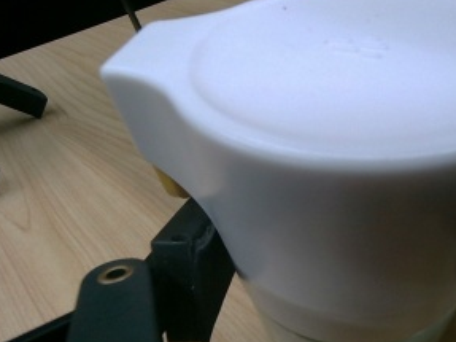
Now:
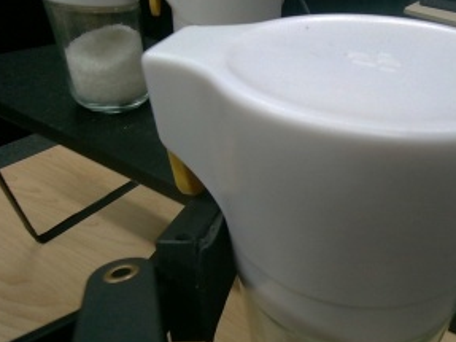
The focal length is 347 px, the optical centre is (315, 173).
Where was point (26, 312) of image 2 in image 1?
[90, 118]
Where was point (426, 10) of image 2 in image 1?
out of view
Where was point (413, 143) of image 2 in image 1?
moved
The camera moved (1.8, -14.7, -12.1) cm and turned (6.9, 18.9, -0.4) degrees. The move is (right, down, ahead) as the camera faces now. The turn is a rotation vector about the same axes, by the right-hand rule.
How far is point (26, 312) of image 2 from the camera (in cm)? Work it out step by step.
Same point in image 1: (90, 118)
Lens distortion: small
Without the rotation = (90, 118) rotated by (-6.9, -18.9, 0.4) degrees = (-120, 146)
Parallax in y = 146 - 312 = -166 px
Pixels from centre = 146 - 173 = -27 px
Depth = (focal length * move down - pixels from centre * move ahead) / parallax = (347 * (-14.7) - (-27) * (-12.1)) / (-166) = (-5100.9 - 326.7) / (-166) = -5427.6 / (-166) = 32.7 cm
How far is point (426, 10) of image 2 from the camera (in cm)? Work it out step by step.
Same point in image 1: out of view, so can't triangulate
Depth ≈ 137.6 cm
